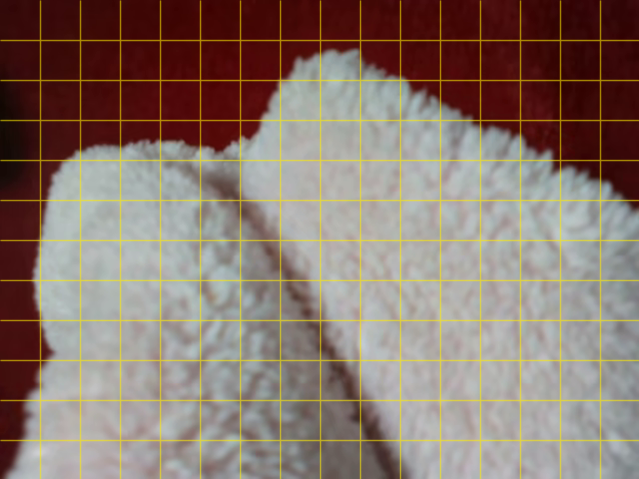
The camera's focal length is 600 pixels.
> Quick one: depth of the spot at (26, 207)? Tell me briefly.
Roughly 14.2 centimetres from the viewpoint.
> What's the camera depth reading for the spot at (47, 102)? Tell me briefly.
Roughly 13.8 centimetres.
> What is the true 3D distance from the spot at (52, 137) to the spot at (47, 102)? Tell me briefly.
Just about 0.8 centimetres.
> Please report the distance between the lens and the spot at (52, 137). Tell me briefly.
Approximately 13.9 centimetres.
